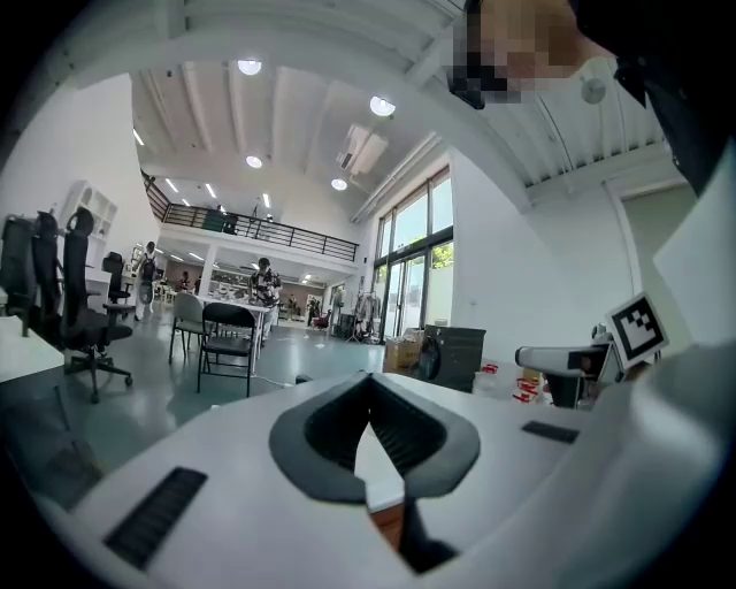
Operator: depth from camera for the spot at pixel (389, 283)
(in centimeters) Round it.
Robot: roughly 486 cm
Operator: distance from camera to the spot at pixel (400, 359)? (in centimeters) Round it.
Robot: roughly 262 cm
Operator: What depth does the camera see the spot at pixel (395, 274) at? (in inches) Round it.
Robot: roughly 186 in
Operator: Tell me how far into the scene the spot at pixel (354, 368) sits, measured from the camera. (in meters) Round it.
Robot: roughly 2.44 m
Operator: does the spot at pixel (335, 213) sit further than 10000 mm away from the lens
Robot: no
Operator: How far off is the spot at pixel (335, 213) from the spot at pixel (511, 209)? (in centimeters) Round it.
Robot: roughly 591 cm
